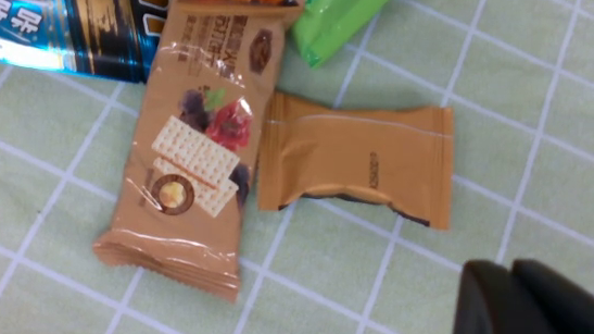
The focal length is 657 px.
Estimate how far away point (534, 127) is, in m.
0.319
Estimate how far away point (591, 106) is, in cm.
32.7
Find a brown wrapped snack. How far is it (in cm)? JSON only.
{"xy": [355, 161], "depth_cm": 27.6}
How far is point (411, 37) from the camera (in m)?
0.326
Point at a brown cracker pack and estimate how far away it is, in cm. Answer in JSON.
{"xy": [198, 151], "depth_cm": 27.1}
